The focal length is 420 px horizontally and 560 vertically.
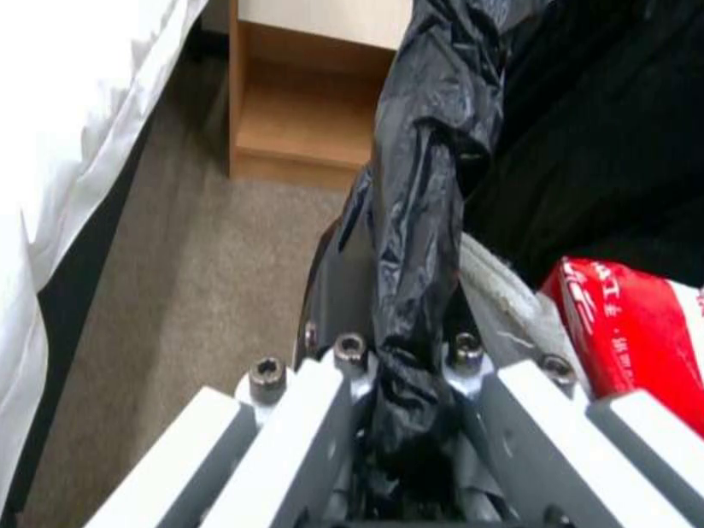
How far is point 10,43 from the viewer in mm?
202

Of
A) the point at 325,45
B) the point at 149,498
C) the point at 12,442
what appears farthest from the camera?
the point at 325,45

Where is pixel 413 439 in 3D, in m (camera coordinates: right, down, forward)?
(0.013, 0.028, 0.091)

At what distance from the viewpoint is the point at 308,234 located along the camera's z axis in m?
0.852

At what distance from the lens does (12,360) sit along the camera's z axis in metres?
0.212

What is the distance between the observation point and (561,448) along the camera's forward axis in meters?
0.068

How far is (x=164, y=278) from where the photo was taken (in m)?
0.721

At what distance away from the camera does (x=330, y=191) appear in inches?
36.82

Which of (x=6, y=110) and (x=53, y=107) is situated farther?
(x=53, y=107)

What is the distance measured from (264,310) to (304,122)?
0.368 metres

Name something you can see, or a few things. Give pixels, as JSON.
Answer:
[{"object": "black bin liner", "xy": [419, 224]}, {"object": "red snack bag", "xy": [643, 343]}]

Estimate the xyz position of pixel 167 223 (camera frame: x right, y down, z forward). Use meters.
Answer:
(-0.354, -0.058, 0.785)

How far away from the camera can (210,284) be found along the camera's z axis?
0.738 metres

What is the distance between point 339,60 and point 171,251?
22.78 inches

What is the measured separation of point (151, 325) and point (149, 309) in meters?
0.026

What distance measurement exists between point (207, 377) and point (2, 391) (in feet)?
1.483

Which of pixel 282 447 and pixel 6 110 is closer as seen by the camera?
pixel 282 447

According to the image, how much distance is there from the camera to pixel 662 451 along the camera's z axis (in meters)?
0.069
